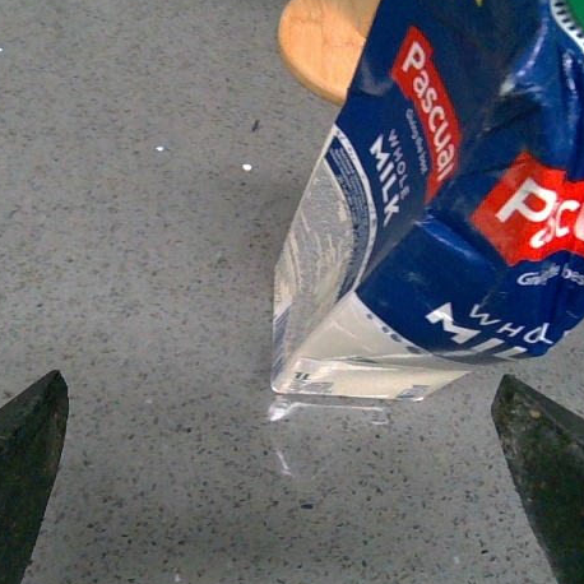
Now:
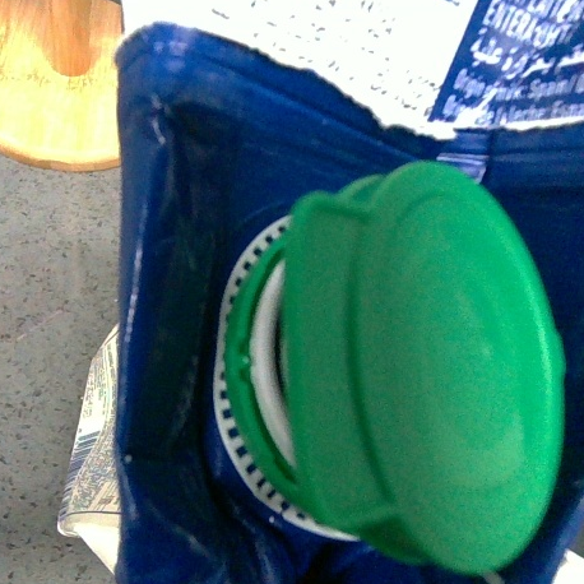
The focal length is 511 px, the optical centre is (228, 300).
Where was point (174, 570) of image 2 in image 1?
on the gripper
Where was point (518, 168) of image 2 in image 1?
out of view
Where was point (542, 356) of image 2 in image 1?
out of view
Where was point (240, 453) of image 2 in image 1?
moved
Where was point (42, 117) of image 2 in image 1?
hidden
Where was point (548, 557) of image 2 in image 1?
out of view
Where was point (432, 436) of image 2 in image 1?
out of view
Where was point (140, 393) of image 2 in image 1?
moved
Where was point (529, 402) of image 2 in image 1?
out of view
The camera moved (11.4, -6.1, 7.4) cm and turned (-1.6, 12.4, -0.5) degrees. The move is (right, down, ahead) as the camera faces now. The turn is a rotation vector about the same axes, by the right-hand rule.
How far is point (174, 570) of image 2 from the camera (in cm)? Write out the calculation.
Same point in image 1: it moves with the camera, so can't triangulate
Depth ≈ 5.6 cm
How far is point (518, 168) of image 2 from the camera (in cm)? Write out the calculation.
Same point in image 1: out of view, so can't triangulate
Depth ≈ 8.7 cm
